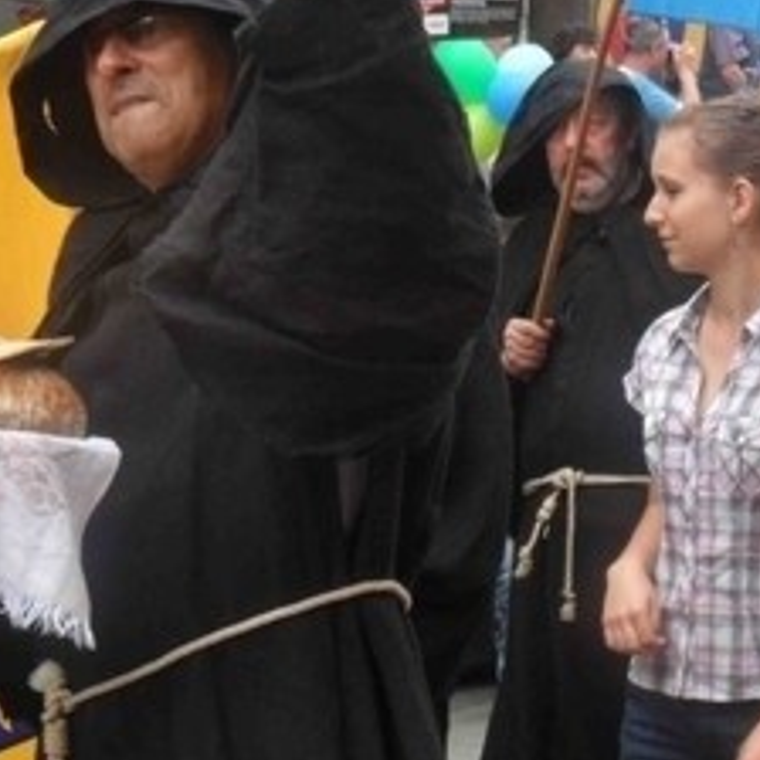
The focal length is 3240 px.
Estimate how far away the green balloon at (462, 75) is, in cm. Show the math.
Opposite edges: (464, 38), (464, 104)
Physical size ~ 19.8 cm
Size in the image = 104 - 38 = 66 px
Depth = focal length * physical size / size in the image = 3240 * 19.8 / 66 = 972.0 cm
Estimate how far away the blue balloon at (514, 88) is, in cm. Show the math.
Opposite edges: (538, 43), (488, 111)
Physical size ~ 25.2 cm
Size in the image = sqrt((538 - 488)**2 + (111 - 43)**2) = 84 px
Depth = focal length * physical size / size in the image = 3240 * 25.2 / 84 = 972.0 cm
